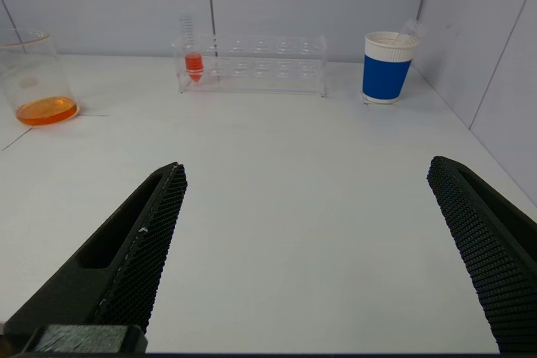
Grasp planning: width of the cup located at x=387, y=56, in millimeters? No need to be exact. approximately 63 mm
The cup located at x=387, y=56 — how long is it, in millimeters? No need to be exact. approximately 109 mm
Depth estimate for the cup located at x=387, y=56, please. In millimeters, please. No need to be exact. approximately 454 mm
